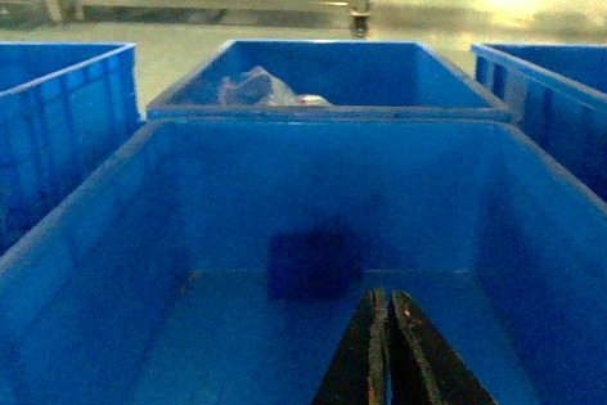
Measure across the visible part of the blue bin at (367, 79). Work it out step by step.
Physical size ≈ 34.5 cm
Endpoints: (182, 78), (474, 81)
Size in pixels = √((474 − 182)² + (81 − 78)²) = 292 px
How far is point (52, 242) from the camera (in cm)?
26.5
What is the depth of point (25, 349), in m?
0.240
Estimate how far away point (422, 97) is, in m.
0.842
